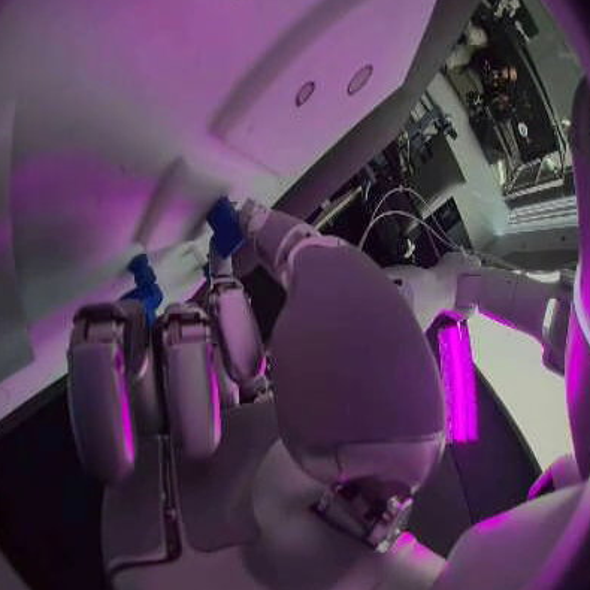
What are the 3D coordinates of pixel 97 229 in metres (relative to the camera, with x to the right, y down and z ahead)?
(-0.082, -0.022, 0.057)

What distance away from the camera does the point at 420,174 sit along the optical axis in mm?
1109

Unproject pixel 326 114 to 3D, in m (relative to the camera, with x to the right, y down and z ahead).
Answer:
(0.024, -0.098, 0.116)

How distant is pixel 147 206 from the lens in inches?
2.98

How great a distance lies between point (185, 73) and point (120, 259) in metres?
0.088

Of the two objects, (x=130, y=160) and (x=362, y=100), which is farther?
(x=362, y=100)

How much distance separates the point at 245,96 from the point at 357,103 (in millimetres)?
115

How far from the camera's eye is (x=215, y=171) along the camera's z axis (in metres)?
0.094

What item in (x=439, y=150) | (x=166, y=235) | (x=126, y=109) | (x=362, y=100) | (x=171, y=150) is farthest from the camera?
(x=439, y=150)

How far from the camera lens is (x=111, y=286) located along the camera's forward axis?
0.096m

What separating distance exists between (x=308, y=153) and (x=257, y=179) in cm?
5.5

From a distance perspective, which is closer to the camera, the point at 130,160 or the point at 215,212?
the point at 130,160

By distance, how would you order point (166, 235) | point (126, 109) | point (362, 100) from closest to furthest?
point (126, 109) < point (166, 235) < point (362, 100)

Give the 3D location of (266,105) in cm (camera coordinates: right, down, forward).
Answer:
(-1.1, -6.7, 7.3)

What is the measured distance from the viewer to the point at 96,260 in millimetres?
68

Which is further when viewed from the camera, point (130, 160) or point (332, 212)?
point (332, 212)

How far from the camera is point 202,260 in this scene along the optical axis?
20.8 centimetres

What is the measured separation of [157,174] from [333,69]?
95mm

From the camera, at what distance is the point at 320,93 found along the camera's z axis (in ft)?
0.296

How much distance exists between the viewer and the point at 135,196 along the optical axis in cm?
6.5

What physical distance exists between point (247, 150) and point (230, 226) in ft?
0.127

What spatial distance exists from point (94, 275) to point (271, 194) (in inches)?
6.19

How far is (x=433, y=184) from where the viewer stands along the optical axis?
1.072m
